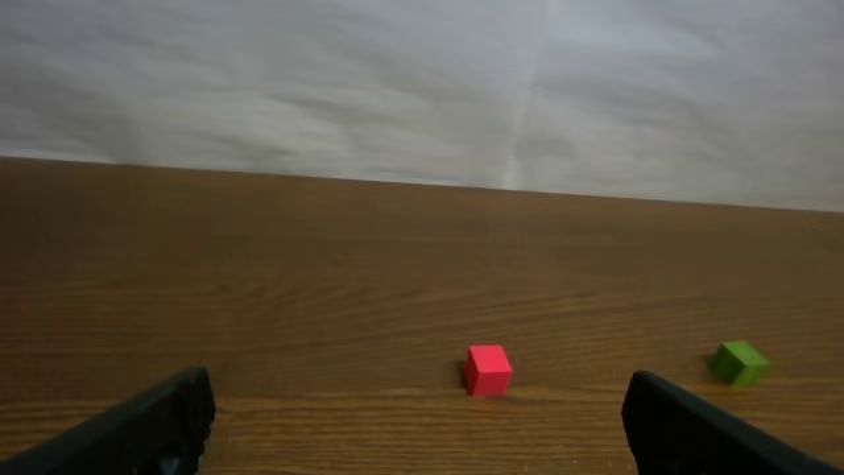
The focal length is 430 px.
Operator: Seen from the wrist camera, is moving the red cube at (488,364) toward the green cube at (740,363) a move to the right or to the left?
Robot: Right
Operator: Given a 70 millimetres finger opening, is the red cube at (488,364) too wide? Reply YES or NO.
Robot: NO
